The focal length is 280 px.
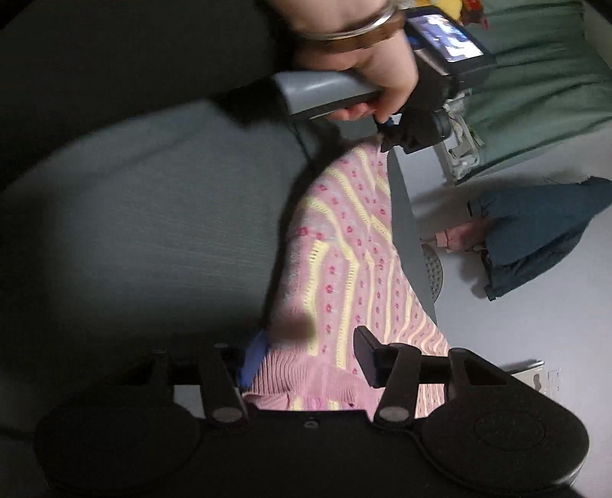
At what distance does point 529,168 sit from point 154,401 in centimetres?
161.0

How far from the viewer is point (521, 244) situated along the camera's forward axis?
3.418ft

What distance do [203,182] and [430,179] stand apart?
129.6 centimetres

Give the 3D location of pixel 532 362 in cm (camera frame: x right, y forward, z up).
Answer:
(121.7, 115.5, -53.0)

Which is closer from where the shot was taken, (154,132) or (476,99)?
(154,132)

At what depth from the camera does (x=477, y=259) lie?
1.439 metres

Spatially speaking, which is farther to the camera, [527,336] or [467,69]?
[527,336]

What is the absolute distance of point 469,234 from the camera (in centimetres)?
121.4

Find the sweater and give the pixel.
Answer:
(344, 268)

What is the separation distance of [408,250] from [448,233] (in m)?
0.959

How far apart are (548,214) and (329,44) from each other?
1283mm

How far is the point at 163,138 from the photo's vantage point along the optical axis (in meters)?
0.139

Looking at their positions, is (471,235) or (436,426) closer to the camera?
(436,426)

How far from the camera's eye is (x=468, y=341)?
139.9 centimetres

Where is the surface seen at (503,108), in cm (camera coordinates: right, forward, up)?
(94.4, 101.0, 77.9)

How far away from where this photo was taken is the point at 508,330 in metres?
1.276

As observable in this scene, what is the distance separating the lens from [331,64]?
0.501 ft

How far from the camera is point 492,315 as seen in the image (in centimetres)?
134.5
